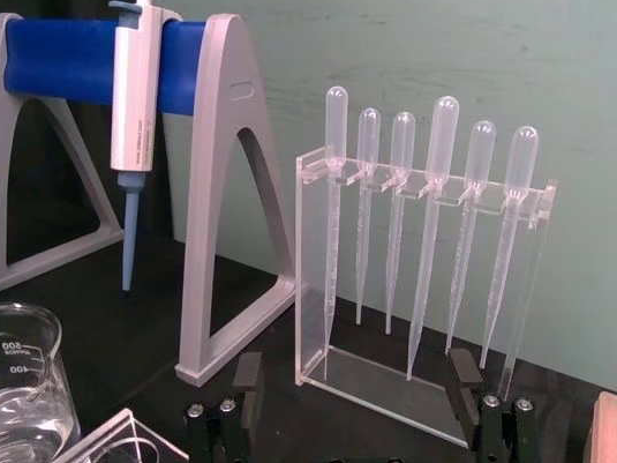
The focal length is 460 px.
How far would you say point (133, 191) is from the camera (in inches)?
13.92

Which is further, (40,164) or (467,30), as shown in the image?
(40,164)

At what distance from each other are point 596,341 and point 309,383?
50.5cm

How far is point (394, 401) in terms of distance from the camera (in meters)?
0.355

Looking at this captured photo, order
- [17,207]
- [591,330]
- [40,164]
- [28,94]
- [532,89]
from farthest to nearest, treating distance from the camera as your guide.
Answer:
[40,164], [17,207], [591,330], [532,89], [28,94]

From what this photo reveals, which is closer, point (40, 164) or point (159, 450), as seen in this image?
point (159, 450)

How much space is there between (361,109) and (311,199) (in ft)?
1.497

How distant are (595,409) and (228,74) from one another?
13.25 inches

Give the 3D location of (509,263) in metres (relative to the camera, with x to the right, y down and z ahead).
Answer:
(0.127, 0.020, 0.284)

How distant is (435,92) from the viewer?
0.647 m

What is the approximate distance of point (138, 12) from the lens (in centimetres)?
31.6

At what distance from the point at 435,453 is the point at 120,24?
374 millimetres

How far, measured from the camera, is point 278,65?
30.61 inches

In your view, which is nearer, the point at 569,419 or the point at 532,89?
the point at 569,419

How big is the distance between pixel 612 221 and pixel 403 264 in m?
0.324

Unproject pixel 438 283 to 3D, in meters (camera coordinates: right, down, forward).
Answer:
(0.222, 0.088, 0.768)

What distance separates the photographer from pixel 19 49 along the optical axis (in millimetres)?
437

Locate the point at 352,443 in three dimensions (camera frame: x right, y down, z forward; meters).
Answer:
(0.031, 0.150, 0.325)

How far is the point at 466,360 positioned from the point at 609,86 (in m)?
0.530

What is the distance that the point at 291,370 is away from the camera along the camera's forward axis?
1.285ft

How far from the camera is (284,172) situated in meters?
0.863

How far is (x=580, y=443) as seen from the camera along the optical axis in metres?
0.322

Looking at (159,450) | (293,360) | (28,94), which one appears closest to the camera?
(159,450)
